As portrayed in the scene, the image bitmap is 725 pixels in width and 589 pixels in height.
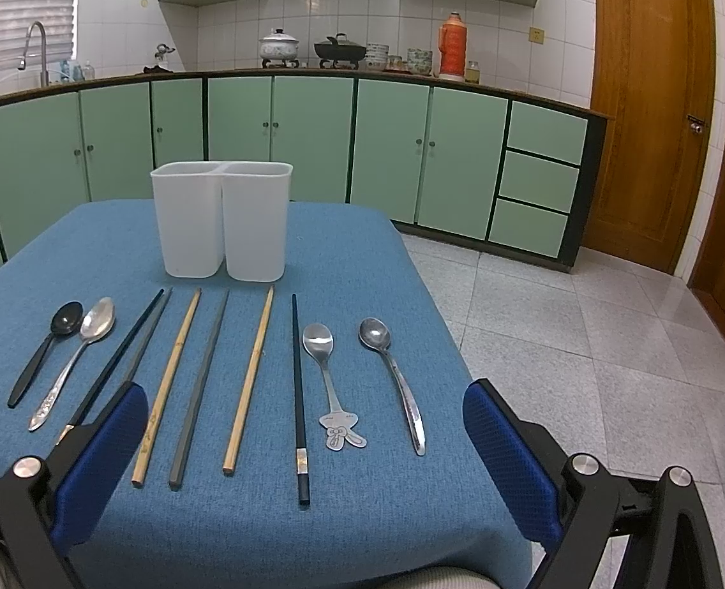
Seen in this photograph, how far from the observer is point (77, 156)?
128.8 cm

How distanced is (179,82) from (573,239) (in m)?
2.204

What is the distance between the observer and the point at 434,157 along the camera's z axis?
1.753m

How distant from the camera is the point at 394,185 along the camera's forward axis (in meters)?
1.890

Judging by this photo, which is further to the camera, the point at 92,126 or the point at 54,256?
the point at 92,126

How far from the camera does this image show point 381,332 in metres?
0.358

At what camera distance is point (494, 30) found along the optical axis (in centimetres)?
179.0

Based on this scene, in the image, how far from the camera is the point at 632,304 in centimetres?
162.6

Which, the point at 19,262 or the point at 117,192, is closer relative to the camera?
the point at 19,262

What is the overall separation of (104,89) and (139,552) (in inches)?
73.14

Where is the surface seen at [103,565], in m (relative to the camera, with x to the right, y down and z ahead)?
(-0.149, 0.173, 0.159)

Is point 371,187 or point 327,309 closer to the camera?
point 327,309

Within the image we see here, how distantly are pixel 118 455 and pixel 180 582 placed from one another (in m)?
0.168

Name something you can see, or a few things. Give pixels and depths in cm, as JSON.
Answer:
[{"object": "white two-compartment utensil holder", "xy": [221, 220], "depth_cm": 40.0}, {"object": "black chopstick", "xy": [107, 371], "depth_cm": 26.8}]

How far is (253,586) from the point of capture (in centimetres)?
17.9

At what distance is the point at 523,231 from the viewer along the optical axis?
177.3cm

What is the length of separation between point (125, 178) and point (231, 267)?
5.397 ft

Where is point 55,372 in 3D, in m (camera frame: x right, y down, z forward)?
(-0.257, 0.073, 0.255)
